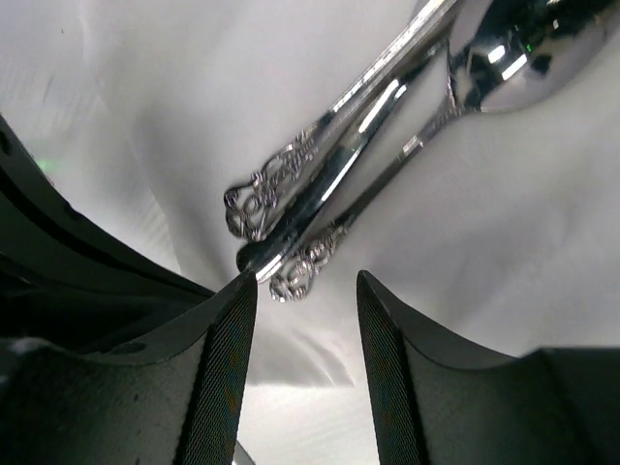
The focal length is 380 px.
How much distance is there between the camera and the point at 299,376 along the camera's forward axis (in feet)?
0.625

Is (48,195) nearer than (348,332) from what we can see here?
Yes

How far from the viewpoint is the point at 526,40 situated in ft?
0.324

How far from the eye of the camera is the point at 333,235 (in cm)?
15.2

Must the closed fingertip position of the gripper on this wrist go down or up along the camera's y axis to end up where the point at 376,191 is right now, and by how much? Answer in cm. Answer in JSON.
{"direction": "up", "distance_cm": 3.3}

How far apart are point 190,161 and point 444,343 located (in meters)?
0.139

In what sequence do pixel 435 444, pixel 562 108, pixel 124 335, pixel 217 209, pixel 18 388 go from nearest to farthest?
pixel 18 388 → pixel 435 444 → pixel 562 108 → pixel 124 335 → pixel 217 209

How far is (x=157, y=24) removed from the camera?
0.516ft

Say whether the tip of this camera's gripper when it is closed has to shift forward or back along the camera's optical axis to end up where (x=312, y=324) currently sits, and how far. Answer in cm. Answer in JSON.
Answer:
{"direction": "forward", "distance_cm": 2.5}

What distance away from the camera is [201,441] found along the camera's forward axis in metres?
0.076

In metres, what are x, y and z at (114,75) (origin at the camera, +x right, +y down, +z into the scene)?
(-0.093, -0.074, 0.178)

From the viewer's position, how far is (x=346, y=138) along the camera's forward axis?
0.445 ft

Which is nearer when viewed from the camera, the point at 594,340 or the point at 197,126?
the point at 594,340

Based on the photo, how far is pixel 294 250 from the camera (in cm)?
16.3

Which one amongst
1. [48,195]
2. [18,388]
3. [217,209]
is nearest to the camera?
[18,388]

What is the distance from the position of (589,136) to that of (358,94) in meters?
0.068

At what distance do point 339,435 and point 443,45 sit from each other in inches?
7.09

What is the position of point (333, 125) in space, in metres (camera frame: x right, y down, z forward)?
(0.008, -0.038, 0.136)

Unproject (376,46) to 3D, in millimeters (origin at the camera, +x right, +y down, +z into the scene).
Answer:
(21, -59, 121)

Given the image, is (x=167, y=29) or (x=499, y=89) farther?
(x=167, y=29)

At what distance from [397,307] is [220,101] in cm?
11.0

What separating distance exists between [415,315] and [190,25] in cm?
13.8

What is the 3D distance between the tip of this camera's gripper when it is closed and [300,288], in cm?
2.1

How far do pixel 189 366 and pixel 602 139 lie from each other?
118mm

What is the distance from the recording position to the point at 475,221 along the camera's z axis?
0.125 metres

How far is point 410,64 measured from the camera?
117mm

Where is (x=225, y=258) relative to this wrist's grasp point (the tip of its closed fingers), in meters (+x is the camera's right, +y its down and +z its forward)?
(-0.039, -0.005, 0.036)
